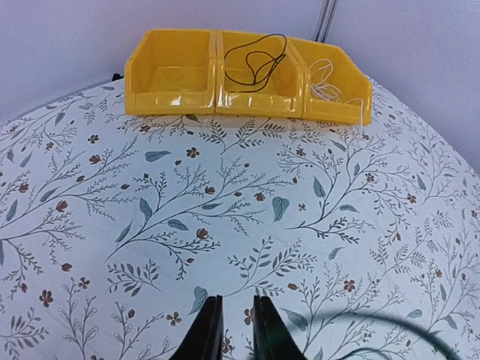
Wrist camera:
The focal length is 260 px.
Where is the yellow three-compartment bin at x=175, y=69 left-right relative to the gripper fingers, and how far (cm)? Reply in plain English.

From here, 11.4 cm left.

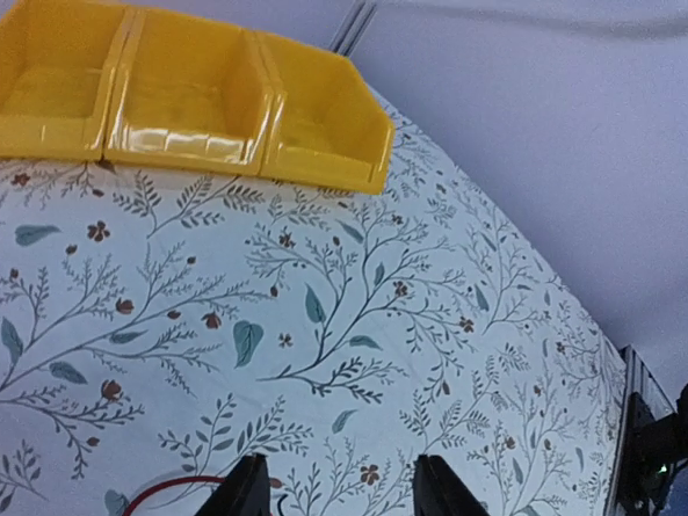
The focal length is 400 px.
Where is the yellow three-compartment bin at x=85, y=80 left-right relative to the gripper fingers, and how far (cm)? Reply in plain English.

From here, 24.8 cm left.

